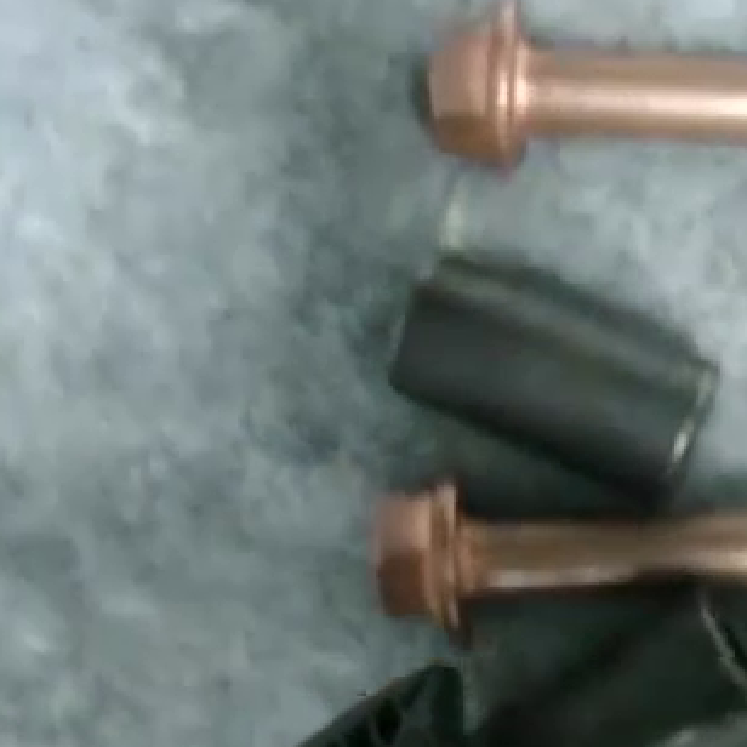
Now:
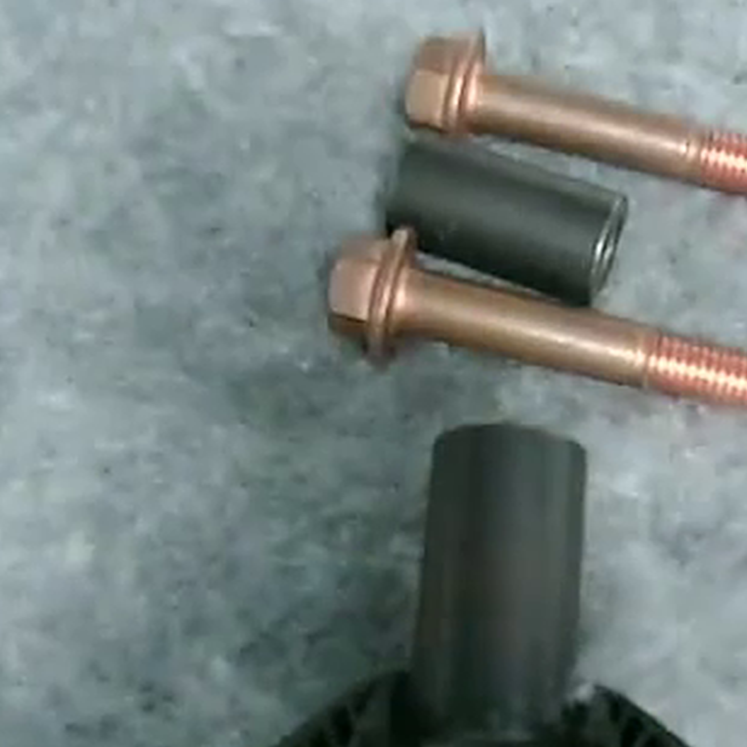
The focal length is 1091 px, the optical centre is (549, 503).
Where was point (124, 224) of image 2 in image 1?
[113, 335]
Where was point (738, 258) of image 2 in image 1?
out of view
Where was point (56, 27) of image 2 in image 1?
out of view
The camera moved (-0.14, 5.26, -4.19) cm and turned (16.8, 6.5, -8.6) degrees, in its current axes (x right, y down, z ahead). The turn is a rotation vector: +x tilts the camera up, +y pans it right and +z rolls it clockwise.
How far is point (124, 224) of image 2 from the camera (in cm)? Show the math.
Same point in image 1: (113, 335)
Lens distortion: small
Corrected for the turn = (113, 335) rotated by (-16.8, -6.5, 8.6) degrees = (-25, 580)
Shift in y = 580 - 224 = 356 px
Pixels from centre = 580 - 503 = 77 px
Depth = (focal length * move down - pixels from centre * move ahead) / shift = (1091 * 5.26 - 77 * (-4.19)) / 356 = (5738.66 - (-322.63)) / 356 = 6061.29 / 356 = 17.0 cm
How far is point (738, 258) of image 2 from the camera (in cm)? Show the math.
Same point in image 1: out of view, so can't triangulate
Depth: about 17.3 cm
